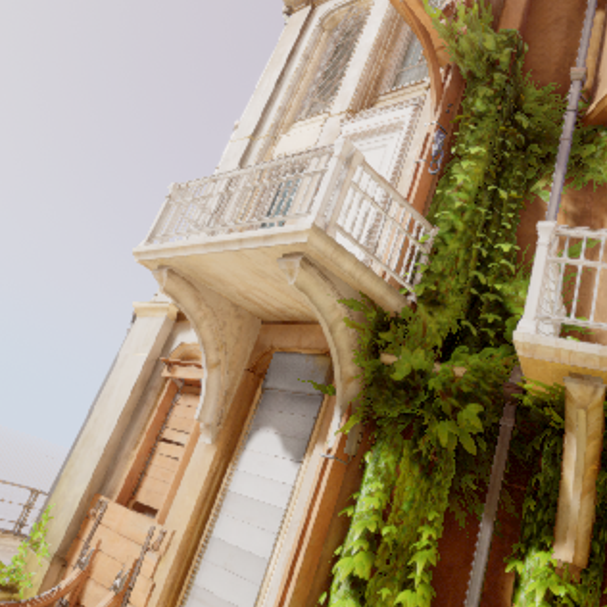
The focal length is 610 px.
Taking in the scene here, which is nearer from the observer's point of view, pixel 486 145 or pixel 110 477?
pixel 486 145

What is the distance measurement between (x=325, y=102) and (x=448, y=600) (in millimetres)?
8543

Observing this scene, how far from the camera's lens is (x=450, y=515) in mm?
6480

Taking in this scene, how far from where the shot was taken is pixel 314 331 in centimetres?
838

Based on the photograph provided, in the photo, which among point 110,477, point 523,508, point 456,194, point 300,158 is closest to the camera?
point 523,508

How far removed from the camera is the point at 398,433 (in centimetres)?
659

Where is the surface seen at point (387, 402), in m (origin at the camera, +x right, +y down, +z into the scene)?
(0.91, 1.02, 6.64)

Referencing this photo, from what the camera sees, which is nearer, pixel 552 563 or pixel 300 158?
pixel 552 563

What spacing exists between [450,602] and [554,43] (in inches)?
296

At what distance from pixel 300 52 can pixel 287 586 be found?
10.5 metres

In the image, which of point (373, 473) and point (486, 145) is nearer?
point (373, 473)

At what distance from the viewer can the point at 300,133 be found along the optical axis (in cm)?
1153

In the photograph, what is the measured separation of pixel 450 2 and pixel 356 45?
122 inches

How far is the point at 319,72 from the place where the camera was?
1237 cm

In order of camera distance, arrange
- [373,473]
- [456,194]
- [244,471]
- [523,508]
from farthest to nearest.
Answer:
[244,471]
[456,194]
[373,473]
[523,508]

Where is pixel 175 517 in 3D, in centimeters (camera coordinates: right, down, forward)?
(-165, 276, 858)

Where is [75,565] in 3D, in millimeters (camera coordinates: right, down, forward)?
(-3215, 3680, 9503)

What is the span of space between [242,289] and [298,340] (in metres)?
1.07

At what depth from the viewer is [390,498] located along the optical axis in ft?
21.0

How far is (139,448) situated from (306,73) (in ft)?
25.9

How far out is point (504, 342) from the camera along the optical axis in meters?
6.85

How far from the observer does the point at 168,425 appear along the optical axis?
10053 mm

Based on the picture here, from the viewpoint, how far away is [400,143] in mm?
8938
